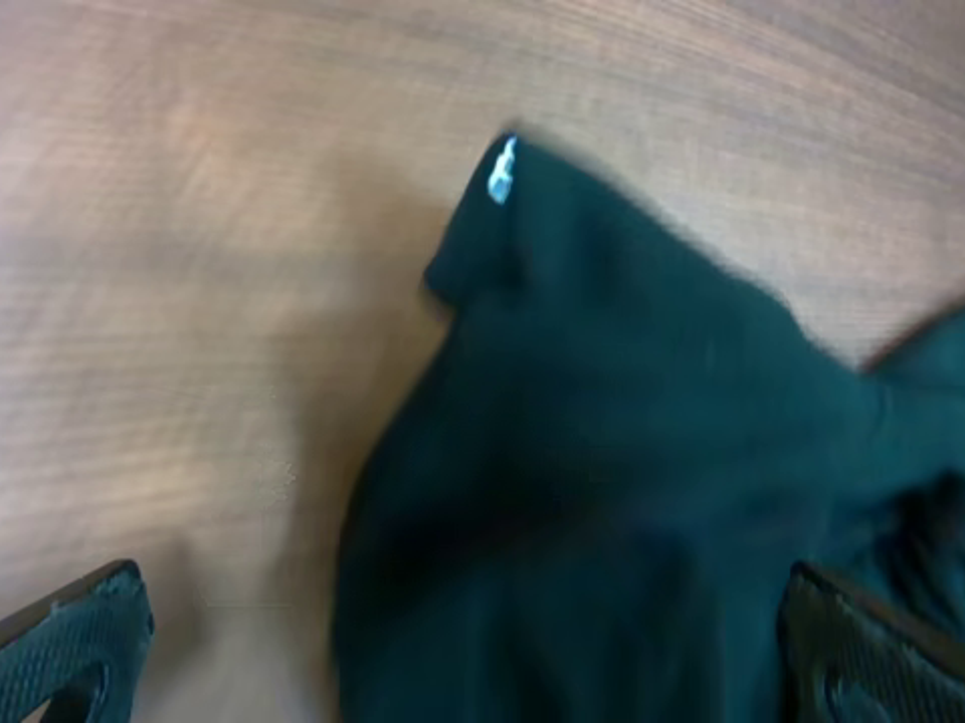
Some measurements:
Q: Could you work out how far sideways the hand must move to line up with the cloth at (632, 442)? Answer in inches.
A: 1.4 in right
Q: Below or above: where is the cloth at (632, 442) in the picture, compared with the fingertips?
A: above
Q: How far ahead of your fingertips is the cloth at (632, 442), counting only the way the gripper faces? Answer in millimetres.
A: 46 mm
